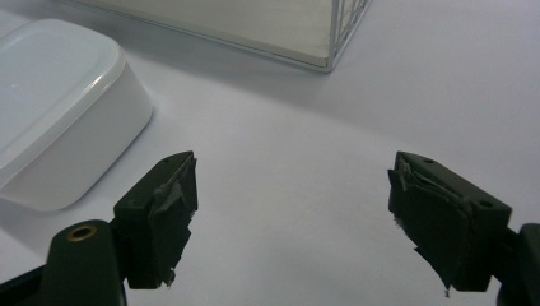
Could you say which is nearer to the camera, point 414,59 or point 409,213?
point 409,213

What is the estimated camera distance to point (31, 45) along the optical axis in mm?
201

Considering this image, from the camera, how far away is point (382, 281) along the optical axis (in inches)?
6.13

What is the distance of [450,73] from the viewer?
0.738ft

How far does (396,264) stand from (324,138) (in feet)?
0.313

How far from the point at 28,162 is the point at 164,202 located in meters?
0.138

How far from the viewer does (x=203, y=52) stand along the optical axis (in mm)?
272

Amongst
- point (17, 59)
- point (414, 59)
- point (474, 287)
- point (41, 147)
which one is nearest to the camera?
point (474, 287)

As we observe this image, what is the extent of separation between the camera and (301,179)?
0.193 meters

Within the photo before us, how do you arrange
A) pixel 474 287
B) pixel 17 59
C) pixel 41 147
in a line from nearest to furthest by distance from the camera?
pixel 474 287, pixel 41 147, pixel 17 59

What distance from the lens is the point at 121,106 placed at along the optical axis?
19.9 cm

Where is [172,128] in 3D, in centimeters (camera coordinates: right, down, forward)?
(-8.0, -2.0, 22.9)

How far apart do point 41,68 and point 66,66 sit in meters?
0.019

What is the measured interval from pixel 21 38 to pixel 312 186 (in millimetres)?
241

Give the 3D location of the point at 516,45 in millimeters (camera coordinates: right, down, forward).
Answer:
(208, -90, 232)

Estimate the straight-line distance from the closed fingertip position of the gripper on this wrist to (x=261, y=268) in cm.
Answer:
8.4

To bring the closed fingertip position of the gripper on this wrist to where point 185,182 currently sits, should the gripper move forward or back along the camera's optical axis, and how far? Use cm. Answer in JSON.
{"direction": "back", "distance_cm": 2.6}

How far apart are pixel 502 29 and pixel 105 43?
325 mm

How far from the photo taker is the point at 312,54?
233 mm

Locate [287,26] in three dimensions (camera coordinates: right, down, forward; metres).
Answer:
(0.016, -0.116, 0.254)

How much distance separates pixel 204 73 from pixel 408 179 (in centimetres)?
21.5

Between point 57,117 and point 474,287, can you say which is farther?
point 57,117

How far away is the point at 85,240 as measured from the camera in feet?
0.202

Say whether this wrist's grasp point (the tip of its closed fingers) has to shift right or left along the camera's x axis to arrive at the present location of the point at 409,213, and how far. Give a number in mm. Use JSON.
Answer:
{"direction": "right", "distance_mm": 35}

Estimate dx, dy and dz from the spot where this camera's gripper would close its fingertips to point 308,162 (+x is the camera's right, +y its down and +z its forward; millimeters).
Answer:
(19, 1, 86)

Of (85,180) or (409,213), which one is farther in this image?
(85,180)

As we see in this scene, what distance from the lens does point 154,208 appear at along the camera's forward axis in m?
0.068
